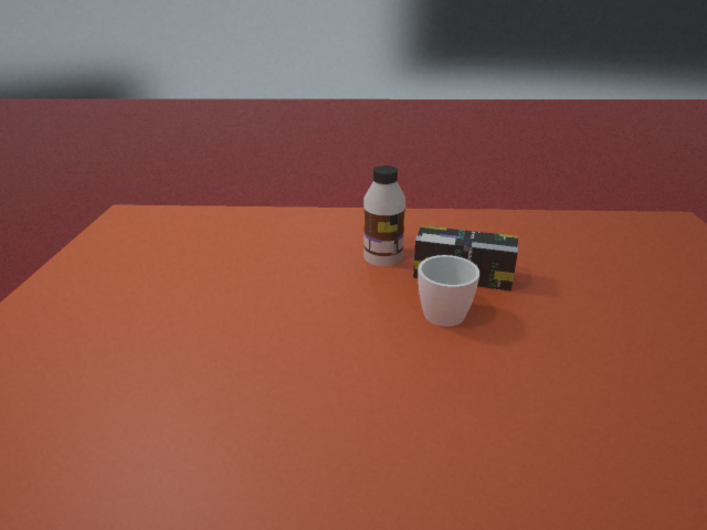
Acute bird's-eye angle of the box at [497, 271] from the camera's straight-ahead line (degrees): 74°
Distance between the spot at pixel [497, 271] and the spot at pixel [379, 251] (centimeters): 14.8 cm
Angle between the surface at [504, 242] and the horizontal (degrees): 0°
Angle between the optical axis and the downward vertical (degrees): 59°
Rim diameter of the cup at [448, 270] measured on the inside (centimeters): 5.7 cm
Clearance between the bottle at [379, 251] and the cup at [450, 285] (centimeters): 8.7 cm
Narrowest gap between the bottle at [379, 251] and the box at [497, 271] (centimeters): 2.2 cm
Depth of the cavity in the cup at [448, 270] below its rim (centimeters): 5.5 cm
